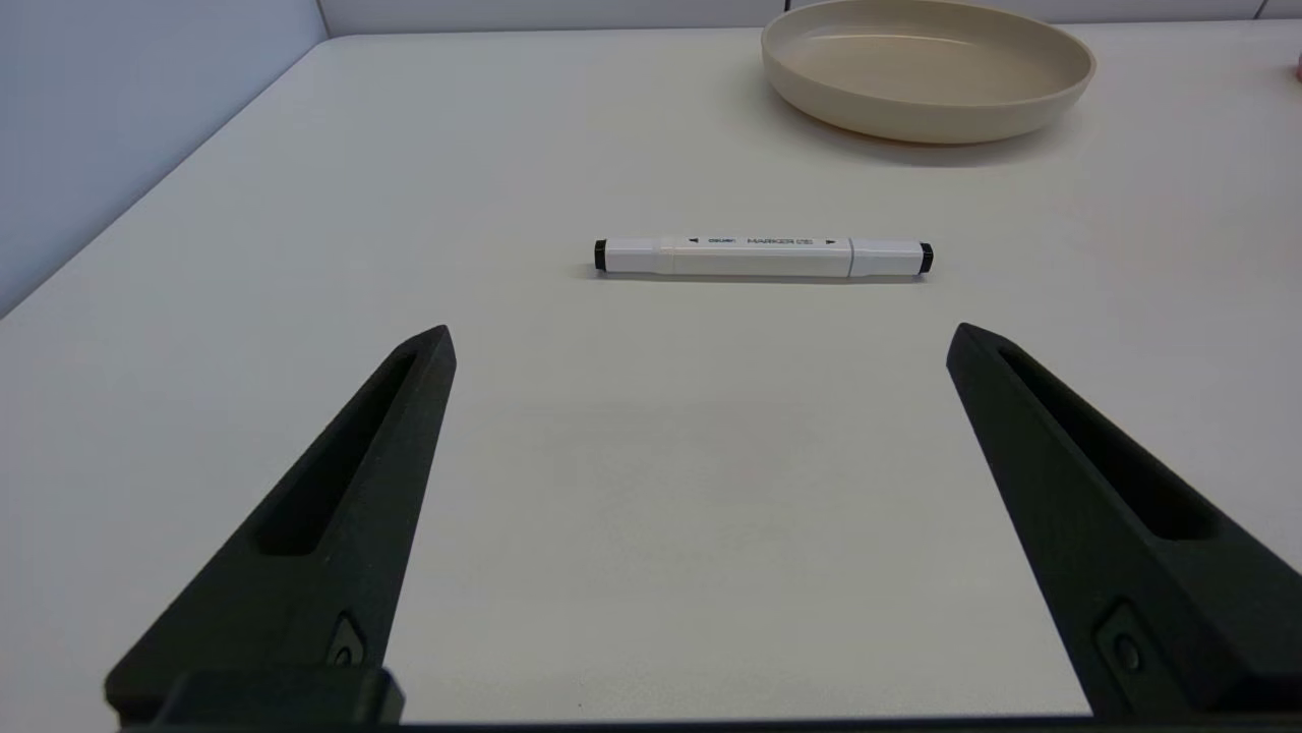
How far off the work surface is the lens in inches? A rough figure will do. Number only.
7
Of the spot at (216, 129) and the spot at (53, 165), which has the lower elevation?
spot at (216, 129)
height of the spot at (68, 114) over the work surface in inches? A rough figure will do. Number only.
2
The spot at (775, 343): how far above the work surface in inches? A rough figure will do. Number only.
0
